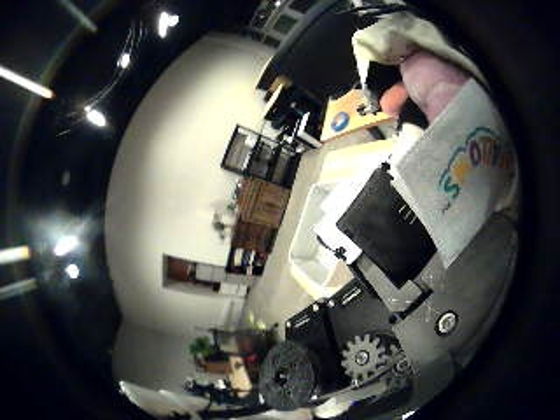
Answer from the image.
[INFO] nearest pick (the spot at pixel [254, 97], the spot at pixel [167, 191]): spot at pixel [167, 191]
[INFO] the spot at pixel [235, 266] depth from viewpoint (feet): 8.4
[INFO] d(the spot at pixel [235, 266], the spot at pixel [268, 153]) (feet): 8.3
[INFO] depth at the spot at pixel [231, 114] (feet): 7.7
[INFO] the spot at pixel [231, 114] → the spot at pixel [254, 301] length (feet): 13.6
